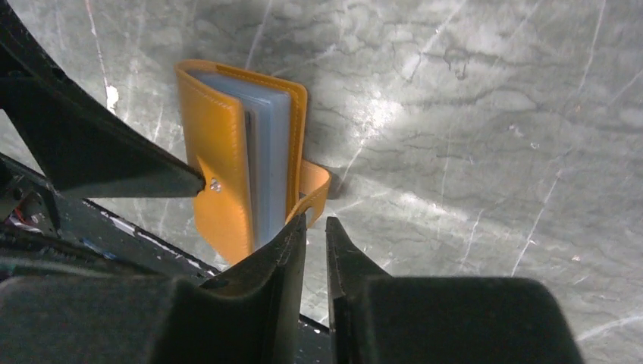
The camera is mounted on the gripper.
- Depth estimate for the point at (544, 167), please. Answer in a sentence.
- The distance between the lens and the point at (544, 167) is 0.134 metres.
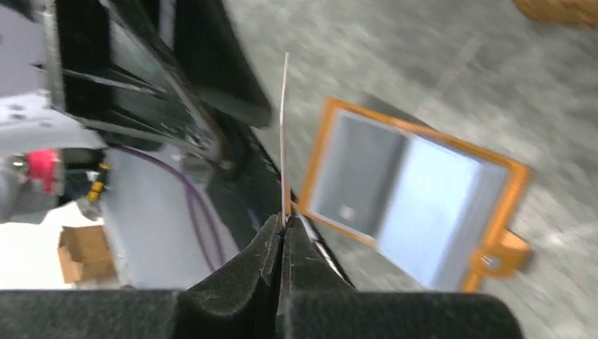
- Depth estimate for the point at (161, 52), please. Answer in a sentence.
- The distance between the lens and the point at (161, 52) is 0.169 metres.
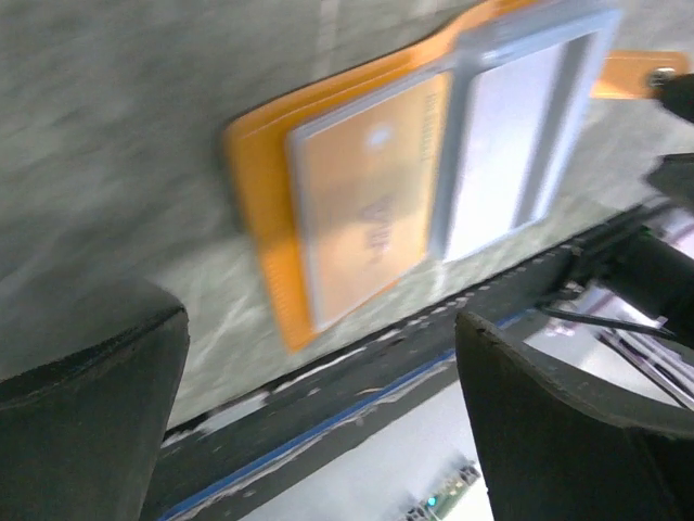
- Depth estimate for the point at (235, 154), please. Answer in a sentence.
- The distance between the lens and the point at (235, 154) is 0.120 metres.
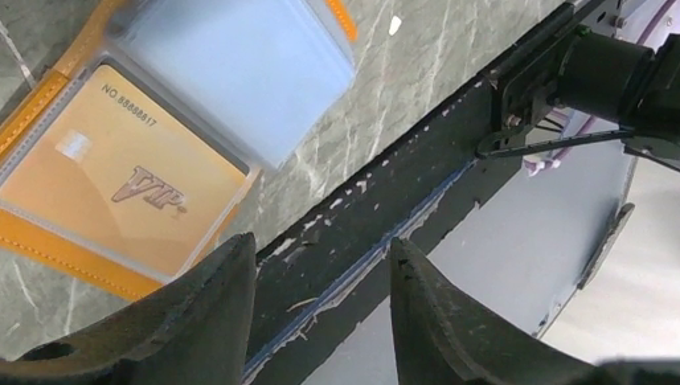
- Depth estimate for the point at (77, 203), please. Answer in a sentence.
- The distance between the lens and the point at (77, 203) is 0.198 metres.
